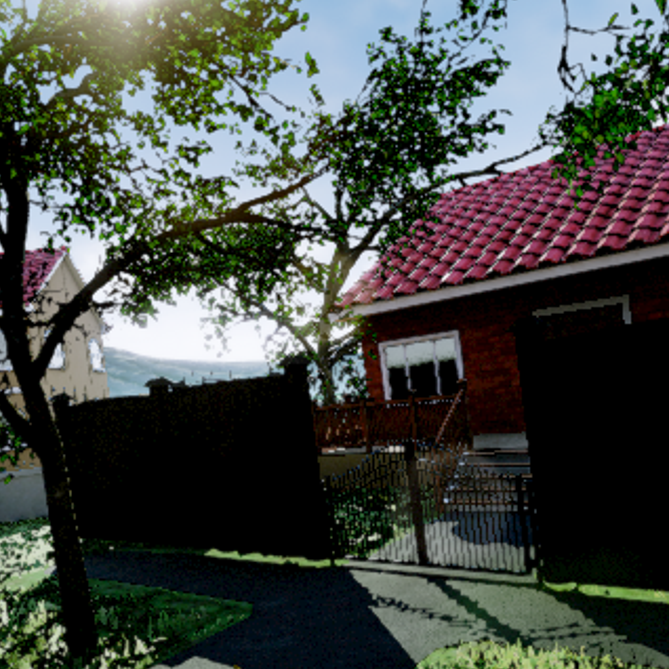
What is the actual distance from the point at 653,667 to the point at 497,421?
8.38 metres

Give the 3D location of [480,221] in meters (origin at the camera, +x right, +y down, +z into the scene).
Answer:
(3.31, -2.44, 15.00)

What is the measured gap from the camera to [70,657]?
6492 mm

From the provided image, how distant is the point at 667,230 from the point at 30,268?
1022 inches

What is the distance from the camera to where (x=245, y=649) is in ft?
19.8

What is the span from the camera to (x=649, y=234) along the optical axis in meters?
10.5

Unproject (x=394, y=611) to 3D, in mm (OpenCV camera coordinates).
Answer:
(606, 2726, 6361)

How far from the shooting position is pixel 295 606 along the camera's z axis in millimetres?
6919

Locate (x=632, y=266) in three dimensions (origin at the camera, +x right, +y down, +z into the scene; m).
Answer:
(5.03, -1.11, 11.08)

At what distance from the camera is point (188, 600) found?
7752 millimetres

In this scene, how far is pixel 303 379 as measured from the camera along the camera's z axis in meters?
8.51

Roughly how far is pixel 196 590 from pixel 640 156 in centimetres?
1214

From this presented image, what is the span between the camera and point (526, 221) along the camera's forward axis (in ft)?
44.0

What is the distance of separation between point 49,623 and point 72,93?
6.05 metres

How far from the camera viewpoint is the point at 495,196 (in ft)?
52.8

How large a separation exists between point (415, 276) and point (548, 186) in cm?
414

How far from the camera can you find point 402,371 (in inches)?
562

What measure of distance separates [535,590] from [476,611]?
74cm
